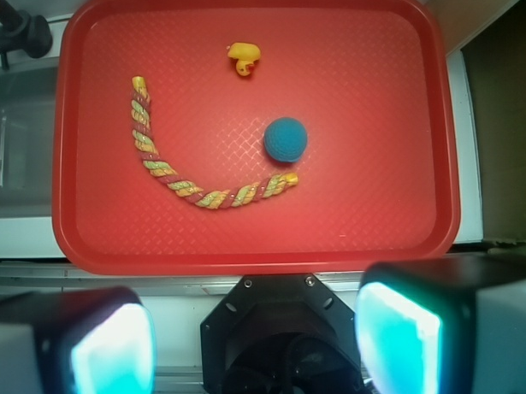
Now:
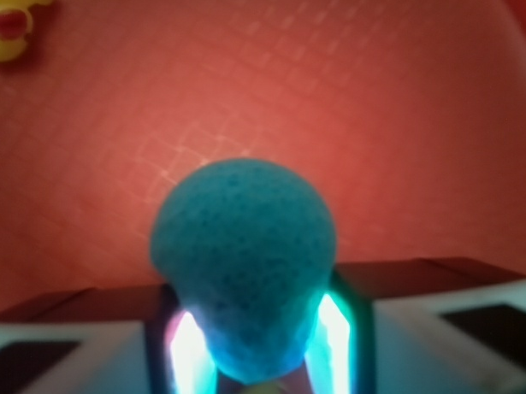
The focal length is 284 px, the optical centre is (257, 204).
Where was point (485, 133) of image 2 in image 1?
[381, 131]
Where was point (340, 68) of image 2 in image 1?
[336, 101]
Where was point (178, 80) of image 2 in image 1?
[289, 94]
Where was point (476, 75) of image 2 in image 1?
[386, 112]
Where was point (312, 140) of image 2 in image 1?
[321, 119]
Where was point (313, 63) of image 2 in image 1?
[328, 97]
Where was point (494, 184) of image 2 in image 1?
[378, 148]
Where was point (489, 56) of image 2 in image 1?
[396, 106]
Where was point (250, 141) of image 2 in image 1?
[304, 115]
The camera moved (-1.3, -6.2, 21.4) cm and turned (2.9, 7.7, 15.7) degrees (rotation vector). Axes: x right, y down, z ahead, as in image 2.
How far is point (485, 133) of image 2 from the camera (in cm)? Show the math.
In image 1: (381, 131)
Lens distortion: too large to triangulate
Depth by eye ~ 9.2 cm
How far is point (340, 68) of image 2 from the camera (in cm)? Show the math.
In image 1: (336, 101)
Lens distortion: small
Corrected for the turn = (336, 101) rotated by (-2.9, -7.7, -15.7) degrees = (268, 107)
Shift in x = 268 - 340 = -72 px
Pixels from centre = 268 - 257 = 11 px
Depth = (focal length * move right - pixels from centre * move ahead) / shift = (284 * (-1.3) - 11 * 21.4) / (-72) = (-369.2 - 235.4) / (-72) = -604.6 / (-72) = 8.4 cm
